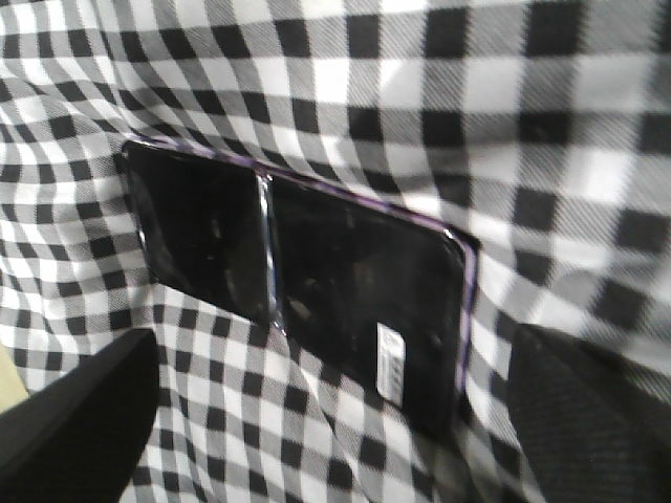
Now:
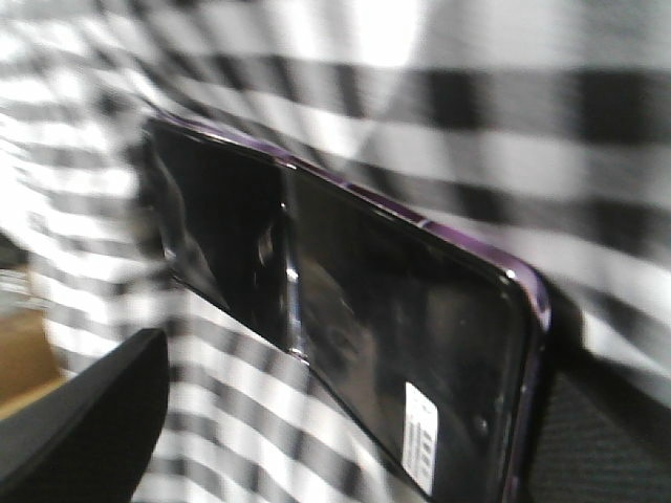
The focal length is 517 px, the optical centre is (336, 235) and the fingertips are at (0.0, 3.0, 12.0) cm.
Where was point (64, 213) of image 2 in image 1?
[10, 223]
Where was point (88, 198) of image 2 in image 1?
[35, 209]
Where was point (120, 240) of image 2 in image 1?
[69, 244]
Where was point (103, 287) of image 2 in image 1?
[52, 288]
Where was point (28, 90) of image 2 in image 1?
out of view
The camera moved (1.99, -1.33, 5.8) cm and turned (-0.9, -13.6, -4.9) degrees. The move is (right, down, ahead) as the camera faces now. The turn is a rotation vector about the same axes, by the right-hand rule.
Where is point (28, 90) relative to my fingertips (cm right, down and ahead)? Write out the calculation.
In image 1: out of view, so can't triangulate
Depth ~ 21.1 cm
Right of the camera = (x - centre x) * depth / focal length = (28 - 336) * 21.1 / 517 = -12.6 cm
Down from the camera = (y - centre y) * depth / focal length = (90 - 235) * 21.1 / 517 = -5.9 cm
From the fingertips = (right, down, depth) - fingertips = (-12.6, -5.9, 21.1) - (0.0, 3.0, 12.0) = (-12.6, -8.9, 9.1) cm
If I closed now, would that point be between the fingertips? no
